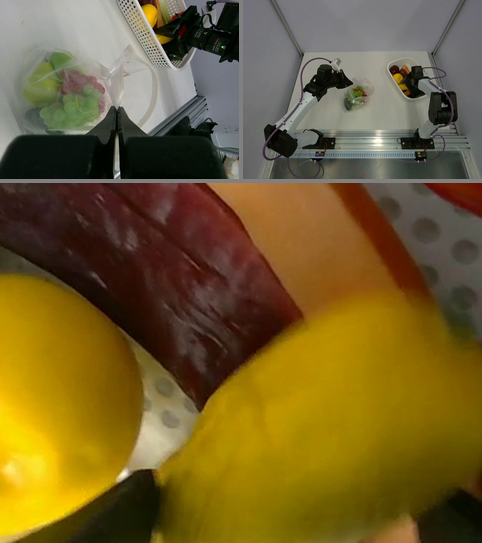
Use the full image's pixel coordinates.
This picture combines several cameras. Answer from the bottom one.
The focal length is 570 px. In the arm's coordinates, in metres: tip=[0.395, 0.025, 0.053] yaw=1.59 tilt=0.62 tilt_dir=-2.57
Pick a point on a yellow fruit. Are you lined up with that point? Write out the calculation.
Yellow fruit: at (329, 434)
Where the gripper would land if lowered vertically: (284, 485)
Offset right in the image ≈ 0.020 m
Offset up in the image ≈ 0.028 m
Image right, in the arm's axes = (cos(yaw), sin(yaw)) = (cos(1.59), sin(1.59)) = (-0.019, 1.000)
Image up, in the arm's axes = (-sin(yaw), cos(yaw)) = (-1.000, -0.019)
Move = offset right × image right + offset up × image up = 0.020 × (-0.019, 1.000) + 0.028 × (-1.000, -0.019) = (-0.028, 0.019) m
New position = tip + move = (0.395, 0.025) + (-0.028, 0.019) = (0.367, 0.044) m
Length of the move = √((-0.028)² + 0.019²) = 0.034 m
Lined up (within 0.02 m)? 0.034 ≥ 0.02, so no
